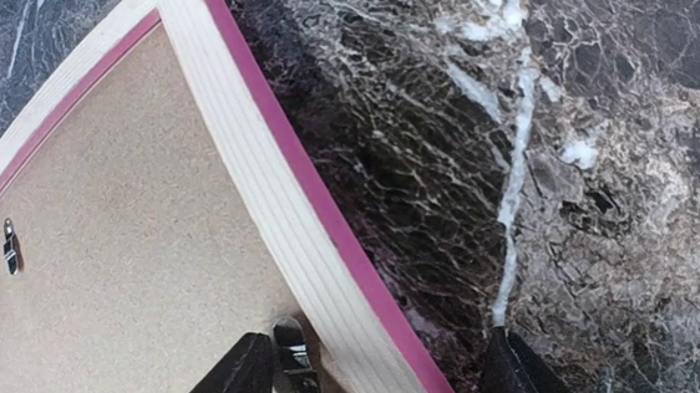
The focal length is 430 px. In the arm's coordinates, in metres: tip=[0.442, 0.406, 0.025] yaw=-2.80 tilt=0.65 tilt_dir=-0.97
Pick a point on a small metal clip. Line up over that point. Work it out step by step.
Small metal clip: pixel (288, 336)
Going straight down, the gripper lands at: (380, 355)
Gap right in the image ≈ -0.026 m
Gap up in the image ≈ 0.002 m
Image right, in the arm's axes = (cos(yaw), sin(yaw)) = (cos(-2.80), sin(-2.80)) = (-0.942, -0.335)
Image up, in the arm's axes = (-sin(yaw), cos(yaw)) = (0.335, -0.942)
Move = gap right × image right + gap up × image up = -0.026 × (-0.942, -0.335) + 0.002 × (0.335, -0.942) = (0.025, 0.007) m
New position = tip + move = (0.442, 0.406) + (0.025, 0.007) = (0.467, 0.413) m
Length of the move = √(0.025² + 0.007²) = 0.026 m
Lined up to begin with (within 0.02 m)? 0.026 ≥ 0.02, so no
